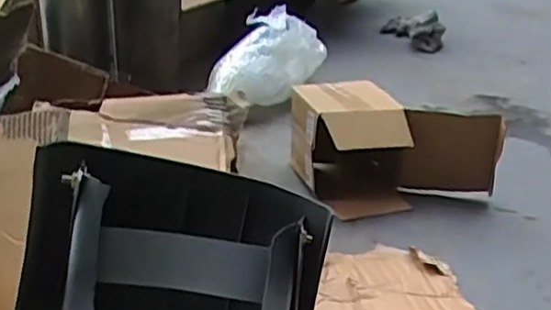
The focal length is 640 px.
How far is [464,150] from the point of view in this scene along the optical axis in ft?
3.29

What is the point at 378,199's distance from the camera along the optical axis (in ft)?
3.48

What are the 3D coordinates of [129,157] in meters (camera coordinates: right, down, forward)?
(-0.137, 0.002, 0.603)

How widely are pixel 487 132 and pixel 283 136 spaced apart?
426mm

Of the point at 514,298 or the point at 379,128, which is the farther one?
the point at 379,128

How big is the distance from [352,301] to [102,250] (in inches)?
13.70

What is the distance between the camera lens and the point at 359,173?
1.05m

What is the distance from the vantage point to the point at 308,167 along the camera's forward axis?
1020 mm

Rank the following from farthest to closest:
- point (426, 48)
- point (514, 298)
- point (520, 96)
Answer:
point (426, 48) > point (520, 96) > point (514, 298)

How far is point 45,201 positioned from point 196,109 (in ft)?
0.79

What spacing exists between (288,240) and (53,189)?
21.8 centimetres

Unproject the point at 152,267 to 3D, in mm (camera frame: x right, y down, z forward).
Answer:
(-112, 103, 585)

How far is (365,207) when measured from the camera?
1026mm

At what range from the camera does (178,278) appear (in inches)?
23.03

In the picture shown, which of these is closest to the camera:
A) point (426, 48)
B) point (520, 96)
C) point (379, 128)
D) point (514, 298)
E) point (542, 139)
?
point (514, 298)

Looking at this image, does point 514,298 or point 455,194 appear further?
point 455,194

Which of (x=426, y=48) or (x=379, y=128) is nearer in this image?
(x=379, y=128)

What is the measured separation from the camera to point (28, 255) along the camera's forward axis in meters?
0.59

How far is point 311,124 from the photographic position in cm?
98.6

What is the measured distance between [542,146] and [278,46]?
56.2 centimetres

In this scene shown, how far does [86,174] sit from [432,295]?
1.547 feet

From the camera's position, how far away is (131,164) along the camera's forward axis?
0.60m

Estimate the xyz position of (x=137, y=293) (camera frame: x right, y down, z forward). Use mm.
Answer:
(-128, 128, 592)
